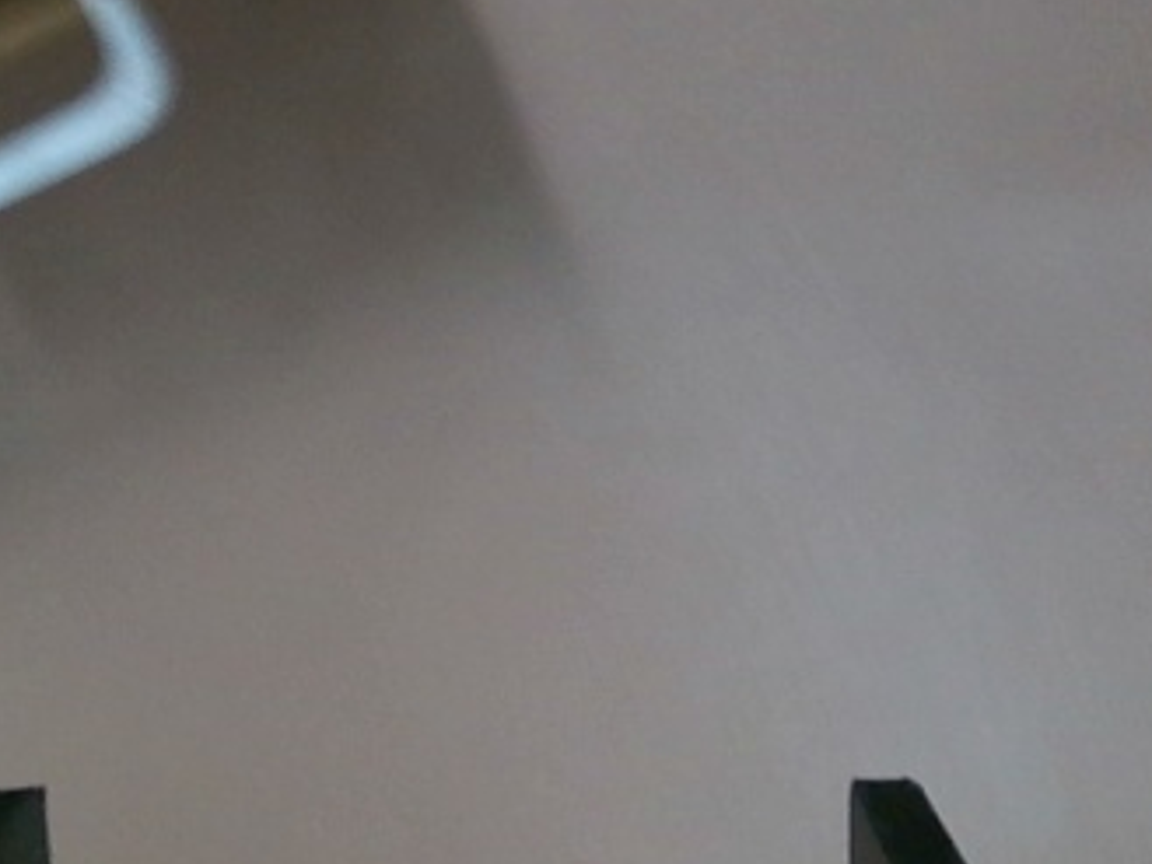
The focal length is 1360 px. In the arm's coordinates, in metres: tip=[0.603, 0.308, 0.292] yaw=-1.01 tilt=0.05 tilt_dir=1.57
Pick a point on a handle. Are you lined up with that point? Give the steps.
Handle: pixel (124, 106)
Where the gripper would land: (538, 414)
Gap right in the image: about -0.091 m
Gap up in the image: about 0.095 m
Image right, in the arm's axes = (cos(yaw), sin(yaw)) = (cos(-1.01), sin(-1.01)) = (0.532, -0.847)
Image up, in the arm's axes = (-sin(yaw), cos(yaw)) = (0.847, 0.532)
Move = gap right * image right + gap up * image up = -0.091 * (0.532, -0.847) + 0.095 * (0.847, 0.532) = (0.032, 0.128) m
Goal = tip + move = (0.603, 0.308) + (0.032, 0.128) = (0.635, 0.436) m
Length of the move = sqrt(0.032^2 + 0.128^2) = 0.132 m
Lined up (within 0.02 m)? 0.132 >= 0.02, so no
